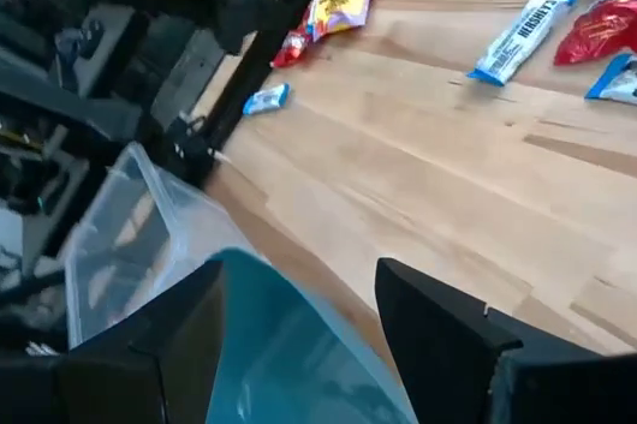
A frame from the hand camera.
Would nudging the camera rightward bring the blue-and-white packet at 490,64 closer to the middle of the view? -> yes
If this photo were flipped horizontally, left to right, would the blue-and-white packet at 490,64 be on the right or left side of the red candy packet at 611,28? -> right
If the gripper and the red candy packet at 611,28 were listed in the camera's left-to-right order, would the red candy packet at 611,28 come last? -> yes
